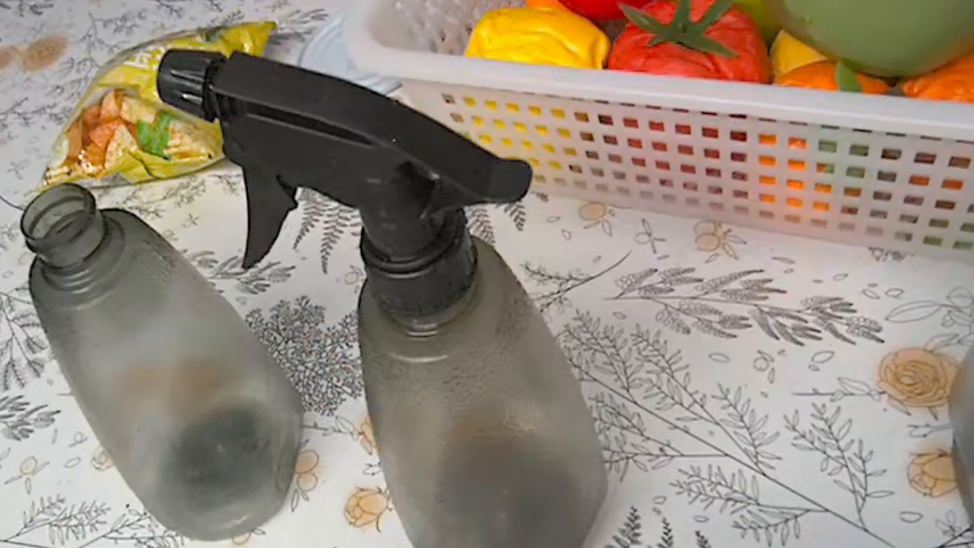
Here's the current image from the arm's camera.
The black nozzle stays put; to reach it, must the uncapped bottle move farther from the camera or closer to it? -> Closer.
The black nozzle stays put while the basket at (796,179) is moved to it. Is that move closer to the camera or farther from the camera? -> Closer.
Is the uncapped bottle more than 9 cm wide? True or false? -> False.
Taking the black nozzle as the fixed target, in which direction, right or left, must the uncapped bottle travel within the frame? -> Right.
